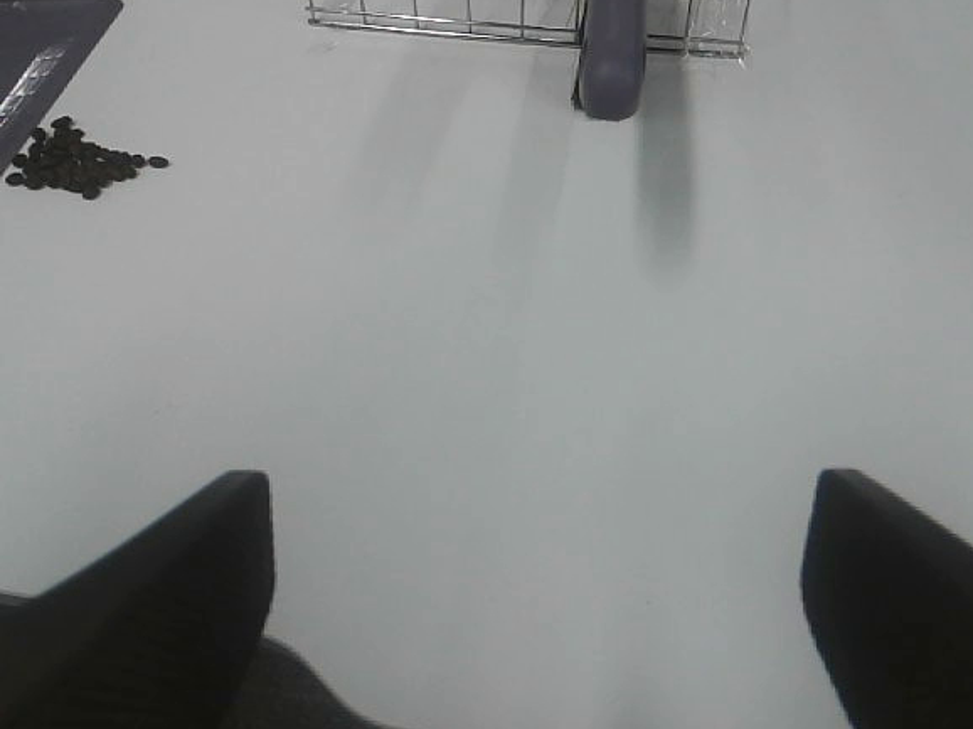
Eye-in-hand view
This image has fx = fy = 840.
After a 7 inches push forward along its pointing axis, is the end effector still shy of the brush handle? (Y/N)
Y
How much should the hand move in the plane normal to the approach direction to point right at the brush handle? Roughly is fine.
2 inches to the right, 2 inches up
